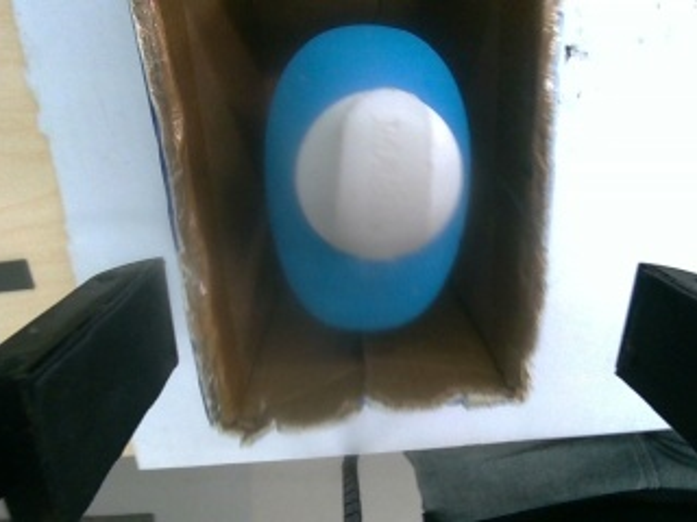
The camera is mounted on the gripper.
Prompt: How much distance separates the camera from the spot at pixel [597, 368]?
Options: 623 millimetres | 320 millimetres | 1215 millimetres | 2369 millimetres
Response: 320 millimetres

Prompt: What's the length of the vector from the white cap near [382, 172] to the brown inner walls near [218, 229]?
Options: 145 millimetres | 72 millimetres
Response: 72 millimetres

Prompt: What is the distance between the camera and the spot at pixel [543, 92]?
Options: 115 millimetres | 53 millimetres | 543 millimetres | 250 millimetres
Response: 115 millimetres

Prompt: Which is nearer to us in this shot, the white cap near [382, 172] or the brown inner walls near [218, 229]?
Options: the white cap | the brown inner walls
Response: the white cap

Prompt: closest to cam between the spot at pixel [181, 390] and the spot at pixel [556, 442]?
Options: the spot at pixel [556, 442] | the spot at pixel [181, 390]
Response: the spot at pixel [181, 390]

